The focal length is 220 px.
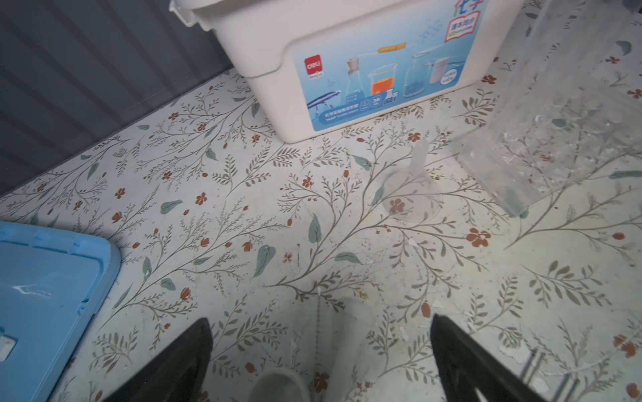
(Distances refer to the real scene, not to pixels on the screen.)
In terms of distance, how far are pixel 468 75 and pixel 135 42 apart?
1.652 feet

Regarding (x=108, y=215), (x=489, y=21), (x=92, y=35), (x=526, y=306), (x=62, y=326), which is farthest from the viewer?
(x=92, y=35)

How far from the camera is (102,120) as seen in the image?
419 millimetres

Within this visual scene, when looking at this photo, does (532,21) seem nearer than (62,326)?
No

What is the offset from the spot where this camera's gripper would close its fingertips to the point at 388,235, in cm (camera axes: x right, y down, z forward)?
(6.7, -1.9, 13.0)

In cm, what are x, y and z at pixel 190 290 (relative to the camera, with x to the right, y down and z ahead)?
(-13.9, 8.9, 24.0)

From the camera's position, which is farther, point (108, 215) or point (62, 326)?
point (108, 215)

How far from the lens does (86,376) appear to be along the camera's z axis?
220 mm

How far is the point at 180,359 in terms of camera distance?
0.074 metres

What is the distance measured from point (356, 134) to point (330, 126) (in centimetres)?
3.6

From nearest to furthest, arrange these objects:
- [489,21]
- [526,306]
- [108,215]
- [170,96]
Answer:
[526,306] < [489,21] < [108,215] < [170,96]

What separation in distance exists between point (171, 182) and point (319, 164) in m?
0.215

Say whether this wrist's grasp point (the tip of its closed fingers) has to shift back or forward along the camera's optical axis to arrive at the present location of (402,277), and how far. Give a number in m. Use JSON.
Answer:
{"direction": "forward", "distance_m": 0.110}

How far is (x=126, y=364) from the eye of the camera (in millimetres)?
217

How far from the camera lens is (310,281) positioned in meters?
0.220

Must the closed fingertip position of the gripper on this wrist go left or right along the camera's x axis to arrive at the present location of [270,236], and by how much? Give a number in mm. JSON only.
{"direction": "left", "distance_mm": 55}

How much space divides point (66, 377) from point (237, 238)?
0.664ft

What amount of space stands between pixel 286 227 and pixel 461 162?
0.201m

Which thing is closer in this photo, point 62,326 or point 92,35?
point 62,326

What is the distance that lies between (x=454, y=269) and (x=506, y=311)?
4.4cm

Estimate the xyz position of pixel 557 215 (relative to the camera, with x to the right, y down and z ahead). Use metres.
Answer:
(0.212, 0.012, 0.202)

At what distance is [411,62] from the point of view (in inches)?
9.23

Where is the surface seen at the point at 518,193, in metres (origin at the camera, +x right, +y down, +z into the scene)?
(0.186, -0.007, 0.212)

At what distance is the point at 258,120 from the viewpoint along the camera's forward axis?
0.343m

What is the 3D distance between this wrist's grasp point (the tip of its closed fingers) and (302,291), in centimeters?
12.7

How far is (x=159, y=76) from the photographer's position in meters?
0.417

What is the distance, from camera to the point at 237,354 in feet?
0.664
